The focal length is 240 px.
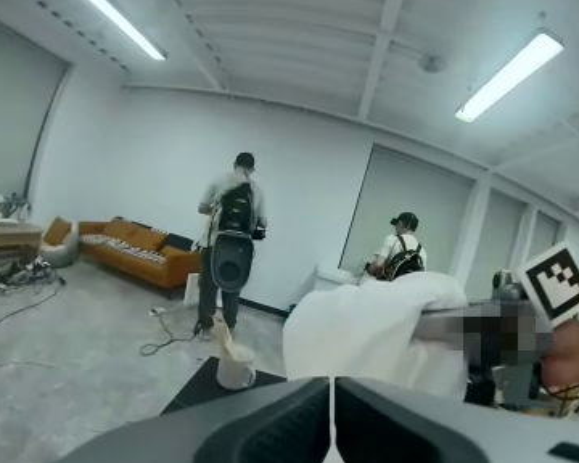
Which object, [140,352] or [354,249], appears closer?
[140,352]

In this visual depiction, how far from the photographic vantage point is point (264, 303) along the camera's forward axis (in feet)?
10.355

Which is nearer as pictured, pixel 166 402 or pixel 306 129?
pixel 166 402

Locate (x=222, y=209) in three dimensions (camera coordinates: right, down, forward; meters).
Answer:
(-0.524, -0.173, 1.911)

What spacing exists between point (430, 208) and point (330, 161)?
4.918 ft

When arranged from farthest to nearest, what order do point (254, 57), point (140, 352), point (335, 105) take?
point (335, 105) → point (254, 57) → point (140, 352)

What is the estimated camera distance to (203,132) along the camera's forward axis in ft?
10.790

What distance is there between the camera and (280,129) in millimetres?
3141

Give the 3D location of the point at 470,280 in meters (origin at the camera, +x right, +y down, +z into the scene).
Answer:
(2.579, 0.675, 2.843)

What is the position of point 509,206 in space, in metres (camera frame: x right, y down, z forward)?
(3.225, -0.451, 2.745)

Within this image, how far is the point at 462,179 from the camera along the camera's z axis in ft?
9.516

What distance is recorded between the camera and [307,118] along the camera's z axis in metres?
3.093

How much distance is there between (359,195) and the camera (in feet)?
9.964

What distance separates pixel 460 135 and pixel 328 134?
170.1 cm

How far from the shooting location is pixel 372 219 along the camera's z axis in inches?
119.84

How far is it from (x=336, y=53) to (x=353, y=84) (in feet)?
1.590

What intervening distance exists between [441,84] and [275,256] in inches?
105.70

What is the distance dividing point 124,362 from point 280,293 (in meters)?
2.003

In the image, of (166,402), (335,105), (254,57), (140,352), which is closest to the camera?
(166,402)

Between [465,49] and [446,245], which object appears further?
[446,245]

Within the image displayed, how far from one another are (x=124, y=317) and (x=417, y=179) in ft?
12.214

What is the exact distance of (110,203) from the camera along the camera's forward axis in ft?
11.434

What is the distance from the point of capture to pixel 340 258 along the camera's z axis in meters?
3.047
